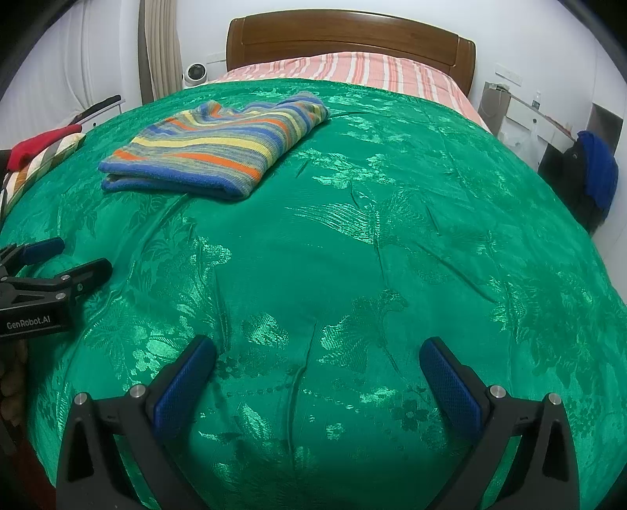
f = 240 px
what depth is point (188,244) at 0.132 m from the camera.
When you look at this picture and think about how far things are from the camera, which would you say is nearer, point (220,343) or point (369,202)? Looks like point (220,343).
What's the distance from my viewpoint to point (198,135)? Estimated at 0.224 m.
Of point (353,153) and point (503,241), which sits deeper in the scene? Point (353,153), by depth.
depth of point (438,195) Roughly 0.189 m from the viewpoint.
